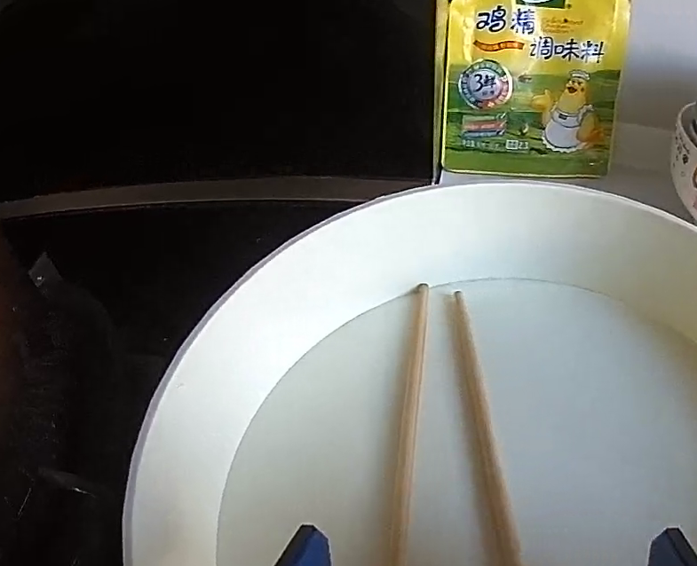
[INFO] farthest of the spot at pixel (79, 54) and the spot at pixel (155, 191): spot at pixel (155, 191)
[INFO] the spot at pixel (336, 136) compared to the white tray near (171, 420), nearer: white tray near (171, 420)
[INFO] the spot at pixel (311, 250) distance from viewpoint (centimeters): 24
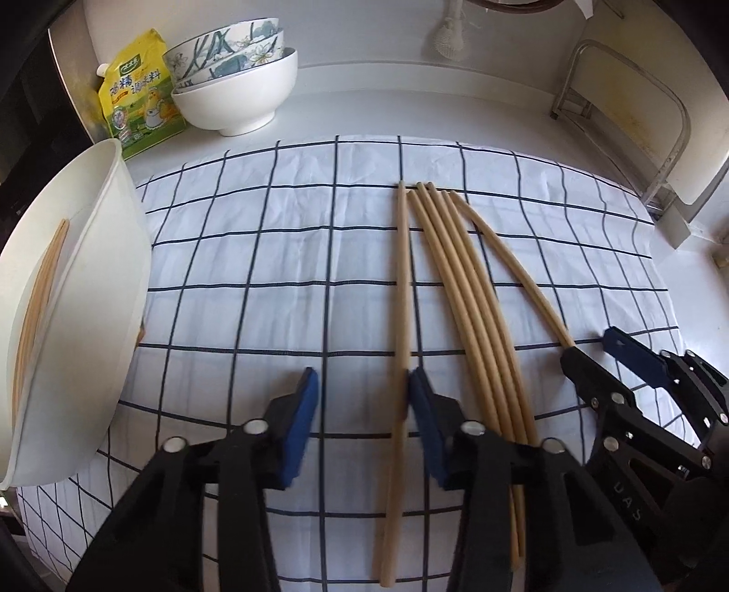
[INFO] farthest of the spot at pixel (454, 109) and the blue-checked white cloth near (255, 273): spot at pixel (454, 109)
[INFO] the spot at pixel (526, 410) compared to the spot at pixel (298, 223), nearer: spot at pixel (526, 410)
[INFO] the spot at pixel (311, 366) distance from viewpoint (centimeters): 13
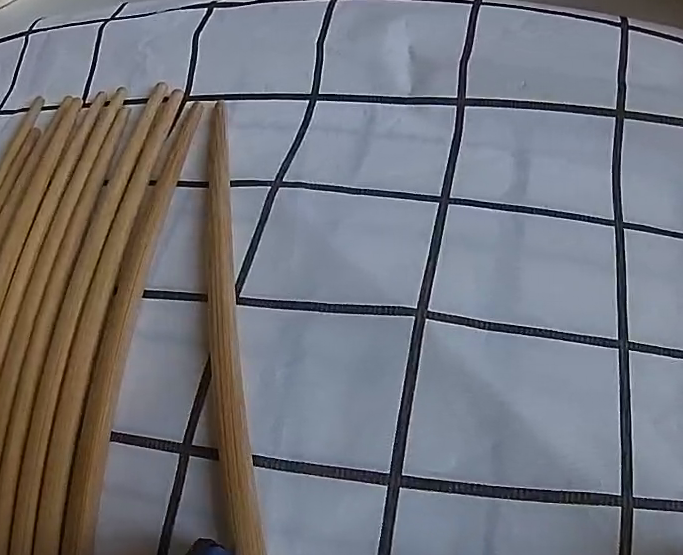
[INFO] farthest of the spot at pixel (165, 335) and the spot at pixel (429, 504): spot at pixel (165, 335)
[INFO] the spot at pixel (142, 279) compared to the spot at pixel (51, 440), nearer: spot at pixel (51, 440)
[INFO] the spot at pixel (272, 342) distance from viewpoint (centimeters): 14
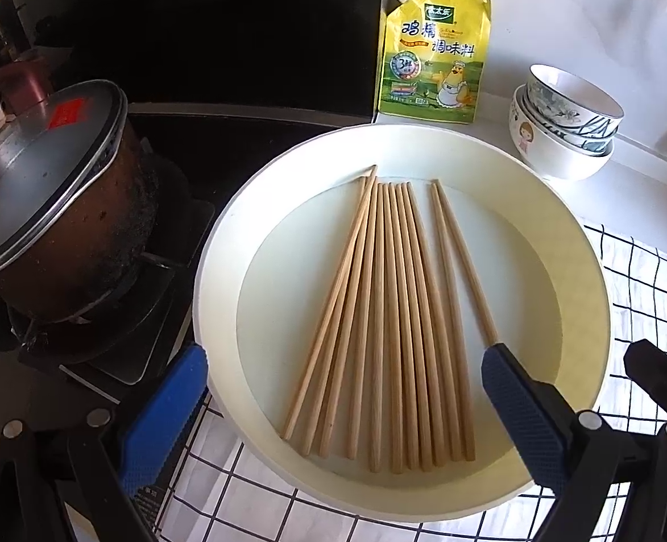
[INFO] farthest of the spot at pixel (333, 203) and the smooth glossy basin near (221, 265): spot at pixel (333, 203)
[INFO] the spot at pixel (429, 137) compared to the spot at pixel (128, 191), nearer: spot at pixel (128, 191)
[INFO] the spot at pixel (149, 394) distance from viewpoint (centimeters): 8
